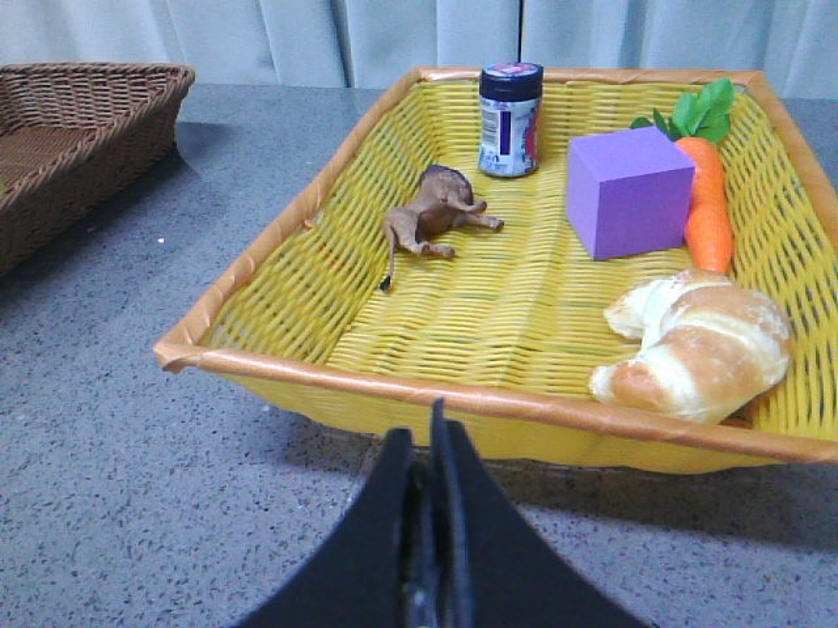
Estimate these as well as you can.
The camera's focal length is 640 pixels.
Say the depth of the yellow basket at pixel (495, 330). Approx. 14.4in
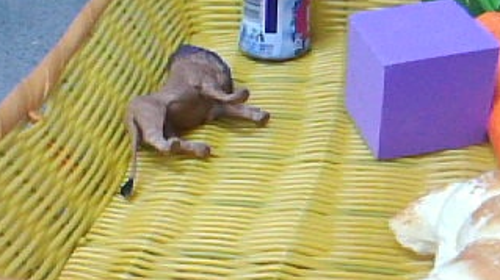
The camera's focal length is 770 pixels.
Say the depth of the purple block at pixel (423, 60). Approx. 15.0in
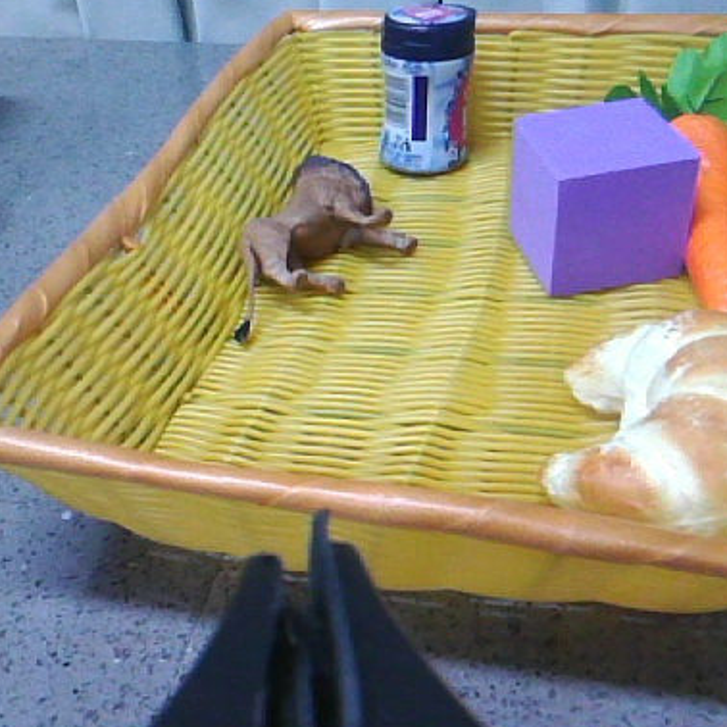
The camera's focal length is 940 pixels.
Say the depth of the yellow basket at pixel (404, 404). Approx. 14.2in
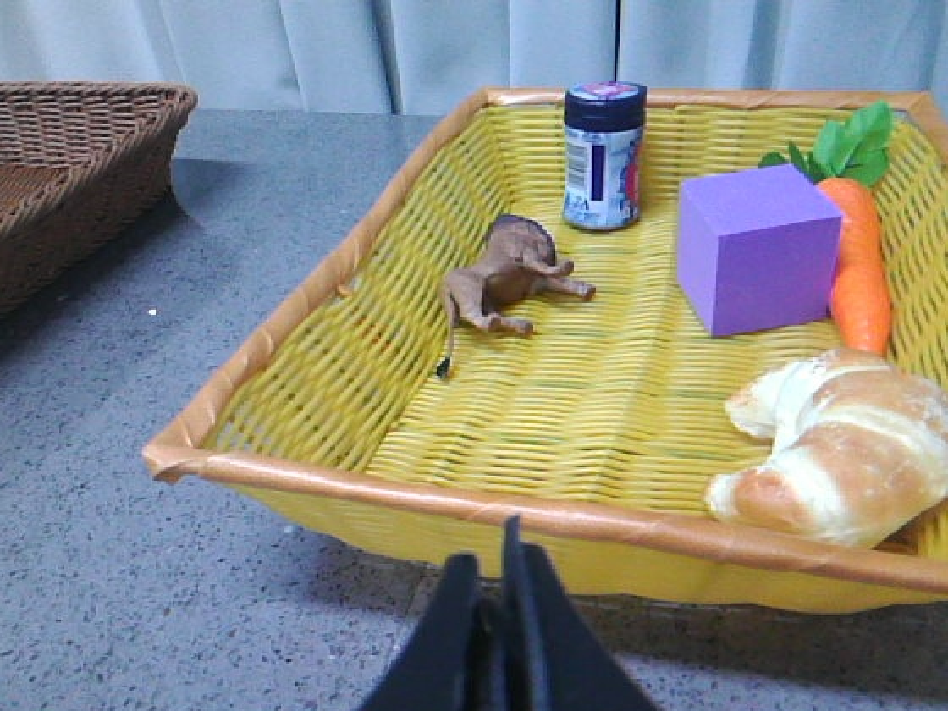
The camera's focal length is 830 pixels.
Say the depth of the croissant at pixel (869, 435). Approx. 10.9in
